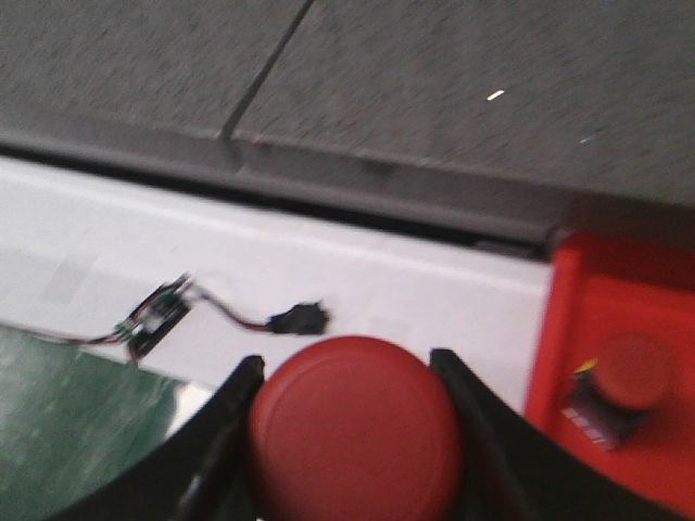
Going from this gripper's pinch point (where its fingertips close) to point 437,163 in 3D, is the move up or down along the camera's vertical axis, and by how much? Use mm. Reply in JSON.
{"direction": "up", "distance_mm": 84}

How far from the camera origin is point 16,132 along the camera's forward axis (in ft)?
1.616

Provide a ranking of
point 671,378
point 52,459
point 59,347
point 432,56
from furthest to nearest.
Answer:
point 432,56 → point 59,347 → point 52,459 → point 671,378

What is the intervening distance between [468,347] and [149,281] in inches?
9.85

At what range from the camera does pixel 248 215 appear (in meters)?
0.451

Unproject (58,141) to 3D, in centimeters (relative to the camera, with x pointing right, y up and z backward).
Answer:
(-25.4, 9.5, -48.0)

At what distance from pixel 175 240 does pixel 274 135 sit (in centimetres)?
14.3

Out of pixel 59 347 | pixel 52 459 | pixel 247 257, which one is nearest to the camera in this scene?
pixel 52 459

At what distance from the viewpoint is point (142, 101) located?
0.406m

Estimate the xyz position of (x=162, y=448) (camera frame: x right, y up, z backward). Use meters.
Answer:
(-0.027, -0.029, -0.079)

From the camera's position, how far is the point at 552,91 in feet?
1.118

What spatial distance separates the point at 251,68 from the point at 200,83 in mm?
40

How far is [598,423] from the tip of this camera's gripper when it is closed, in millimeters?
235

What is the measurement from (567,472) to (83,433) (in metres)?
0.295

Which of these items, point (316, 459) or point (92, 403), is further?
point (92, 403)

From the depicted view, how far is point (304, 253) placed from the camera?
0.420m

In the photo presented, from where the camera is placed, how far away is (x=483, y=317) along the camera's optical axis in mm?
369

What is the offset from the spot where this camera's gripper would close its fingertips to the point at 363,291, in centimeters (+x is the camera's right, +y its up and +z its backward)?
(1.1, 0.0, -27.8)

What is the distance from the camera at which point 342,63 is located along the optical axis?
0.390 metres

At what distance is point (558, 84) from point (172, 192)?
0.325 metres

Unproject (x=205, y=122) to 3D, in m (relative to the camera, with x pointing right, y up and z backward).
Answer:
(-0.099, 0.090, -0.383)

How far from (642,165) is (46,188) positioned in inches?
19.37

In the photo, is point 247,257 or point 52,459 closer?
point 52,459

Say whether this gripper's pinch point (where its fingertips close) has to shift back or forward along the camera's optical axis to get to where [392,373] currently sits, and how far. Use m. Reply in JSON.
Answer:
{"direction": "back", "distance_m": 0.027}

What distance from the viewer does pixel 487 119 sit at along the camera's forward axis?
1.107ft

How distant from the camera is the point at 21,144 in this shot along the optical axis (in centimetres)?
51.8
